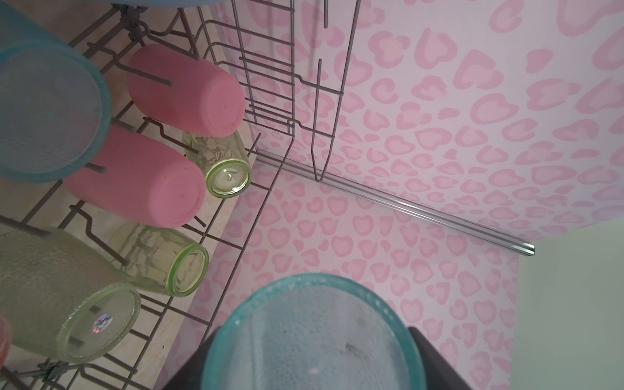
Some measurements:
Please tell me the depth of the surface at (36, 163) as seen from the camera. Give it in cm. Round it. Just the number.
11
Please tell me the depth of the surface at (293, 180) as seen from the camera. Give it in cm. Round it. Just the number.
85
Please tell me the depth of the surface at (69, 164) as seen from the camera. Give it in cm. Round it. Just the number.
12
